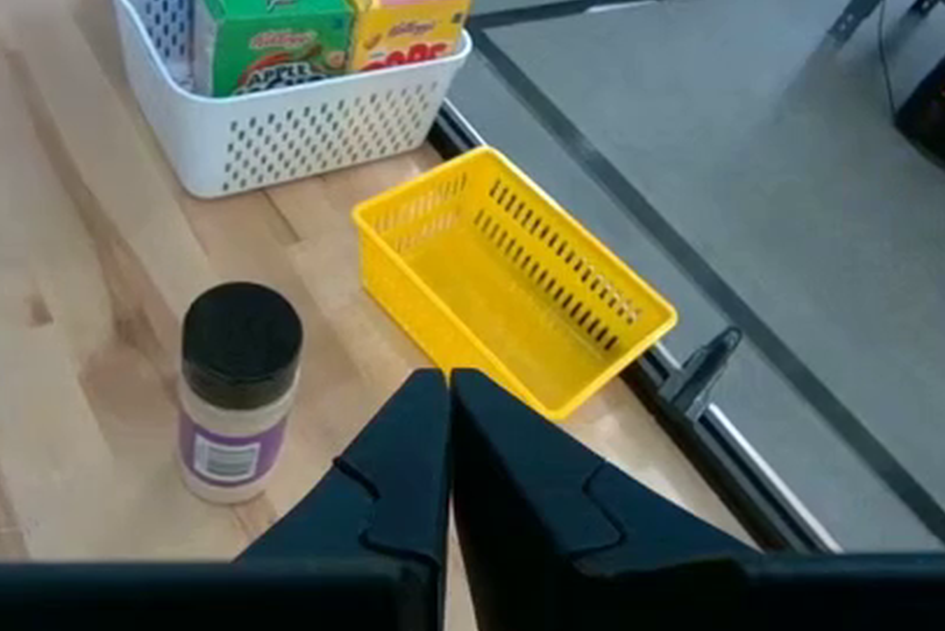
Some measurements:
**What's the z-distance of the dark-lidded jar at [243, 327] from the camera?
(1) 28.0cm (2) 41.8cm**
1

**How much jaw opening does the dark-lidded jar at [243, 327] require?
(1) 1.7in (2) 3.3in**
1

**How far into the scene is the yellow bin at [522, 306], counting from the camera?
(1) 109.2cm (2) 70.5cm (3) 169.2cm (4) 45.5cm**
4

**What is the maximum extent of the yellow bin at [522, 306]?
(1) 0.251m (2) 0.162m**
2

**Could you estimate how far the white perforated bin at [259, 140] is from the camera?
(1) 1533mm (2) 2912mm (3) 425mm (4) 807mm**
3

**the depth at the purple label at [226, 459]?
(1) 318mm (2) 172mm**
1

